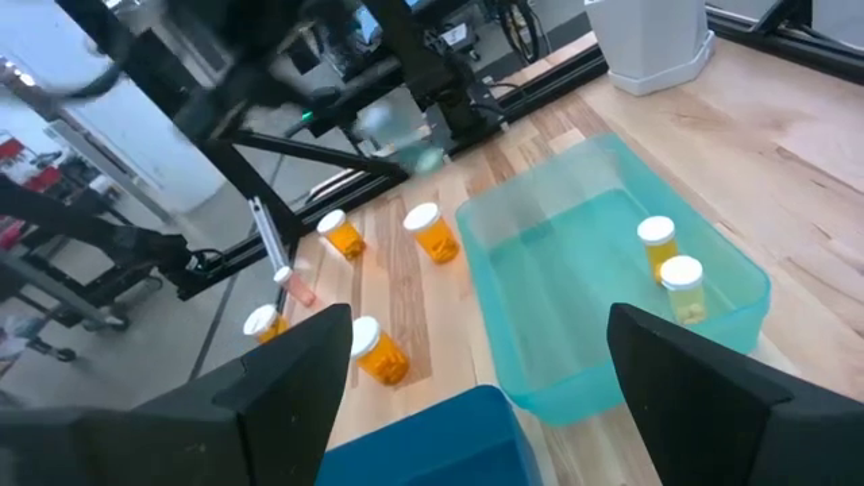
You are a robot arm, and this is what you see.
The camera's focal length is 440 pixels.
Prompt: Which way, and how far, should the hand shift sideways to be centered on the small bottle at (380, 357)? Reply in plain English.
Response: Around 0.068 m left.

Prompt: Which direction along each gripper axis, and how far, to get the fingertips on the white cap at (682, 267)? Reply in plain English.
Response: You'd move 0.162 m right, 0.066 m down and 0.190 m forward.

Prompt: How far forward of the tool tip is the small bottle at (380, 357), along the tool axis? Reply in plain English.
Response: 0.272 m.

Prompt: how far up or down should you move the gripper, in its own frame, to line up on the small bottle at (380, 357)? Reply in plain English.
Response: A correction of 0.196 m down.

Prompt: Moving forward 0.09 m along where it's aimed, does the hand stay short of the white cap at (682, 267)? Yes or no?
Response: yes

